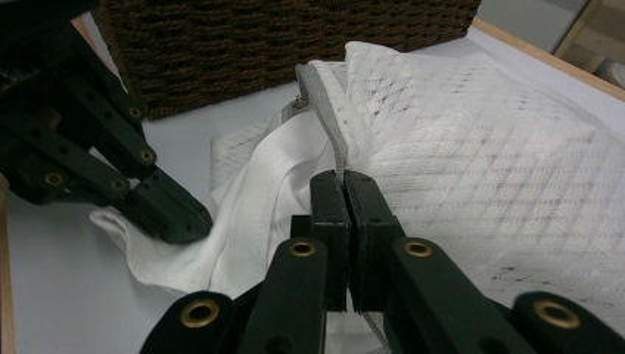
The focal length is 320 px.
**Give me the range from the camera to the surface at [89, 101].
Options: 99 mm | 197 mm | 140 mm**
140 mm

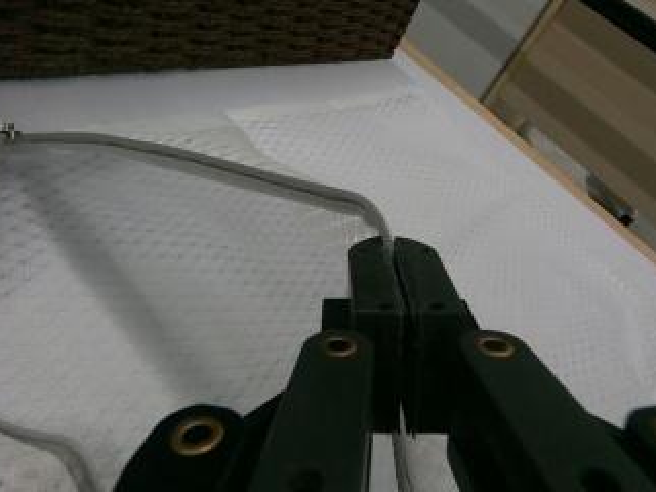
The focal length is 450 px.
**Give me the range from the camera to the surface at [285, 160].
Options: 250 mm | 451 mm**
250 mm

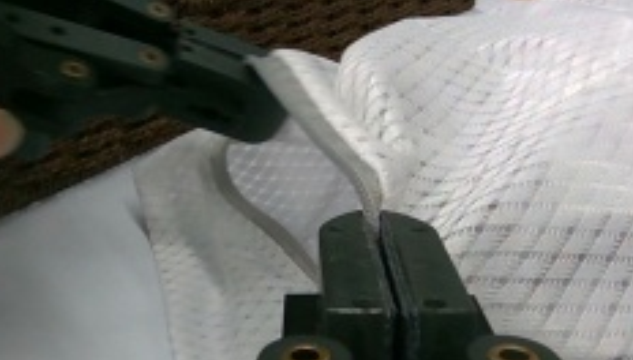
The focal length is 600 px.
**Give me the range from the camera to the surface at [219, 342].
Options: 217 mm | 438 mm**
217 mm

